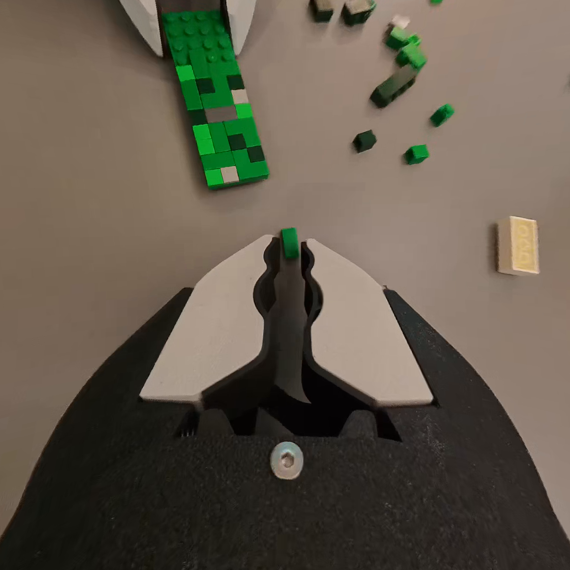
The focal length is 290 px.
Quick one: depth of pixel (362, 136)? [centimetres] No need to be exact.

Its depth is about 16 centimetres.

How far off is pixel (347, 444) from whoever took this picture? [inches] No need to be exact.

Depth: 2 inches.

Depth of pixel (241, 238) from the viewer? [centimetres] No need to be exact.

Depth: 15 centimetres.

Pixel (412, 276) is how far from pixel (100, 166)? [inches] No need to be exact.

7 inches or so.

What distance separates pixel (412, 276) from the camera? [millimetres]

Its depth is about 162 millimetres.

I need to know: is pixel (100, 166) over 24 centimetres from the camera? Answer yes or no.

no

